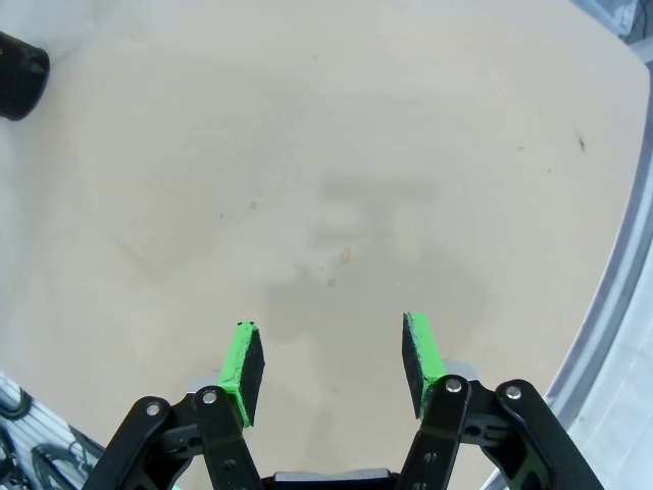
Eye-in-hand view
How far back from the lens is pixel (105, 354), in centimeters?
28.5 centimeters
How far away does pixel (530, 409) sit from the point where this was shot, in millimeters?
84 millimeters
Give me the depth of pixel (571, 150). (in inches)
10.0 inches
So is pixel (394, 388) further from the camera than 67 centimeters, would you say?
nope
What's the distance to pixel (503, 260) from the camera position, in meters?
0.267 meters
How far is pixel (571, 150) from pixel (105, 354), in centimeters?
44.2 centimeters
